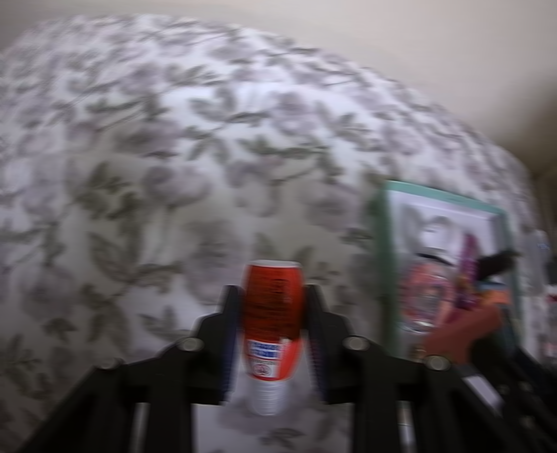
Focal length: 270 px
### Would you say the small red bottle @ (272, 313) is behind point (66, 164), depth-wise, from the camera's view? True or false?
false

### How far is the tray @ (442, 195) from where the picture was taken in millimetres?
280 millimetres

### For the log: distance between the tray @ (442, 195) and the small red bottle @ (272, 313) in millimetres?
273 millimetres

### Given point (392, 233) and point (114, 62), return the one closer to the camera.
point (392, 233)

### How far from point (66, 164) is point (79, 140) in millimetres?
44 millimetres

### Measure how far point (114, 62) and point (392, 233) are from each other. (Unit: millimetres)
430 millimetres

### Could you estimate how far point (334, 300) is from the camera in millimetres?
235 millimetres

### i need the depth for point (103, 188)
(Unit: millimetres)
225 millimetres

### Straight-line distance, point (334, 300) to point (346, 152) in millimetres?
167 millimetres

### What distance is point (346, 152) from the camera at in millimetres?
301 millimetres

